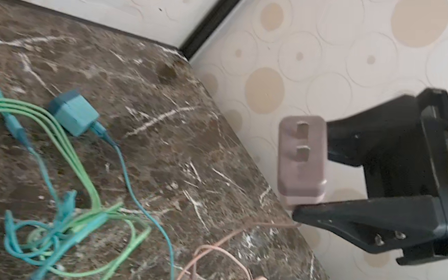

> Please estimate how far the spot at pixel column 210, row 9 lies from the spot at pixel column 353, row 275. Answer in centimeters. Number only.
69.0
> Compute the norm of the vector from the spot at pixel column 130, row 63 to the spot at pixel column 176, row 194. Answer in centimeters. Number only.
26.6
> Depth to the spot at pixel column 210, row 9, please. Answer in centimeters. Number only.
87.7
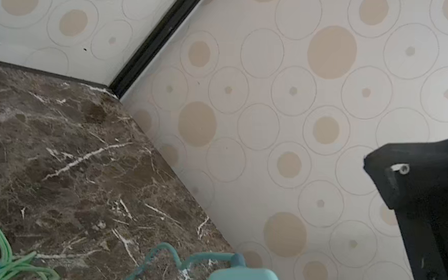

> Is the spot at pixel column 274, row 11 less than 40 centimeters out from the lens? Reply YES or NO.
NO.
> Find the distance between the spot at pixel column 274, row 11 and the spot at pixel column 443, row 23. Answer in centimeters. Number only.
34.8
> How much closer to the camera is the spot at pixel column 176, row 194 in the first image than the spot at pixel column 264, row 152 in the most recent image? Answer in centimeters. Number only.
29.9
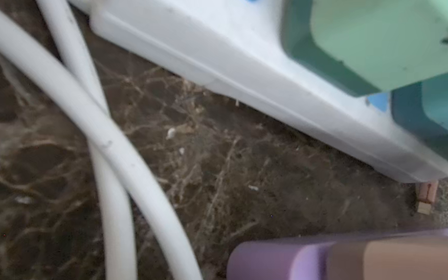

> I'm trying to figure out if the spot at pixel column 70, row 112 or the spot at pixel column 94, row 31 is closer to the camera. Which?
spot at pixel column 70, row 112
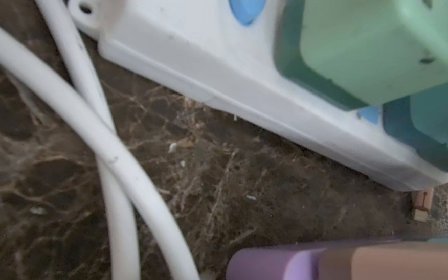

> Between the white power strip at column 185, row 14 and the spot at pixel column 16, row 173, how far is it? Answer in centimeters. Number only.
6.0
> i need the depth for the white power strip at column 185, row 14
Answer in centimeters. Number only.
10.0
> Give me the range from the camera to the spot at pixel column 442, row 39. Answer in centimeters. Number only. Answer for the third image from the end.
68.8
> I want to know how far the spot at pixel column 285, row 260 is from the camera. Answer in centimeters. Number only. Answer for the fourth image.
10.2
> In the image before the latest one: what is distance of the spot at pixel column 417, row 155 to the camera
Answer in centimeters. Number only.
15.1
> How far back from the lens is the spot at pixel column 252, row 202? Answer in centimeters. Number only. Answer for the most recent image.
13.5
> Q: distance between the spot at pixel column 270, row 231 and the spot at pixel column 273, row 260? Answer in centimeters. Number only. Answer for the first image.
6.7
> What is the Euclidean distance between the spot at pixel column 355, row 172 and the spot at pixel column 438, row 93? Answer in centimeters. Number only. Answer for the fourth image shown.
6.1
